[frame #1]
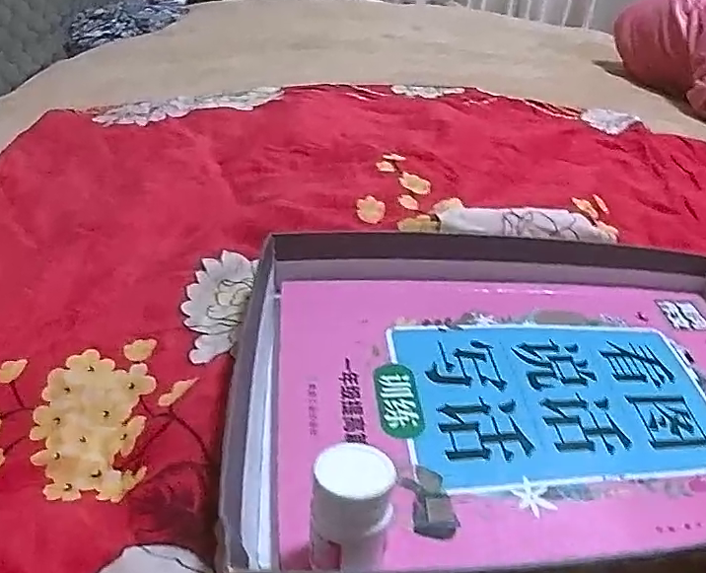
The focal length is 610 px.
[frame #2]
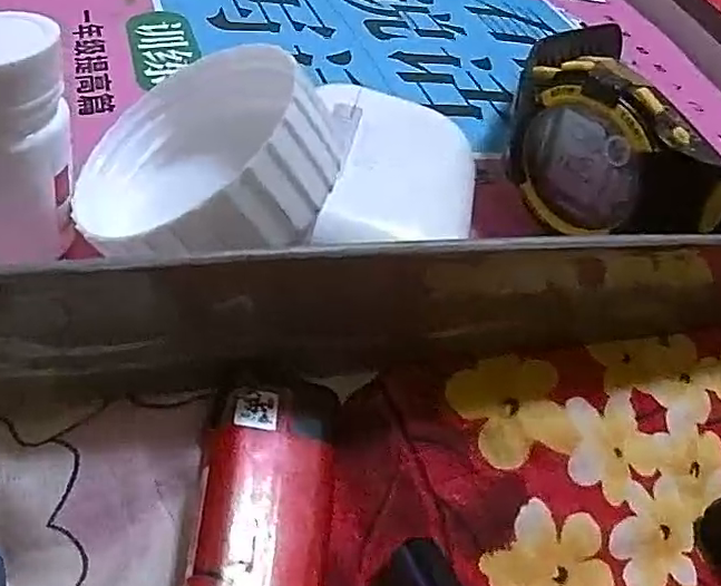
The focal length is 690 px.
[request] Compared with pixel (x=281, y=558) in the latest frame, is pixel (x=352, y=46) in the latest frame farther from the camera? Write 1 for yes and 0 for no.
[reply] 1
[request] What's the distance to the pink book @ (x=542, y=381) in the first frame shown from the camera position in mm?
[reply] 288
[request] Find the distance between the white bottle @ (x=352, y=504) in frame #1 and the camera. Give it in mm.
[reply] 170
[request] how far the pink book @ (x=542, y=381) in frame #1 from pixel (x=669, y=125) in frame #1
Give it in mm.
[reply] 705
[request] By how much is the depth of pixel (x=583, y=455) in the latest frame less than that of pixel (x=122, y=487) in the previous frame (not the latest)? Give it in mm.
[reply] 104
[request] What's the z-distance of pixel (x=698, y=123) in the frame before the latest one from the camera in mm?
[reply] 864
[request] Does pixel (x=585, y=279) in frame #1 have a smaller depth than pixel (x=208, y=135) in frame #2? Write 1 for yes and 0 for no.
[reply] 0
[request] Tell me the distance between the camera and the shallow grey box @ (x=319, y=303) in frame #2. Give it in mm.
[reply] 112
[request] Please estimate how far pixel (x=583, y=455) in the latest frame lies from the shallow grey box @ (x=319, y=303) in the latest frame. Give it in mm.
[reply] 69
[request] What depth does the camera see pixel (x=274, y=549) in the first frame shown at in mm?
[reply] 204
